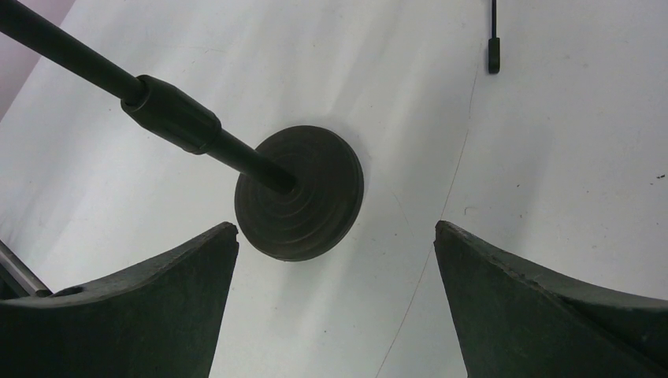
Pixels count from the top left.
Depth estimate for the spot at (243, 322), please. Tell me briefly.
The camera is separated from the spot at (243, 322) by 259 millimeters.
Depth estimate for the spot at (31, 188), please. Tell me briefly.
The camera is separated from the spot at (31, 188) by 433 millimeters.
Depth estimate for the spot at (603, 196), please. Tell me briefly.
The camera is separated from the spot at (603, 196) by 196 millimeters.
Depth estimate for the spot at (395, 272), please. Tell me briefly.
The camera is separated from the spot at (395, 272) by 228 millimeters.
Depth estimate for the spot at (257, 113), please. Tell me briefly.
The camera is separated from the spot at (257, 113) by 320 millimeters.
Depth estimate for the spot at (72, 85), please. Tell me briefly.
The camera is separated from the spot at (72, 85) by 475 millimeters.
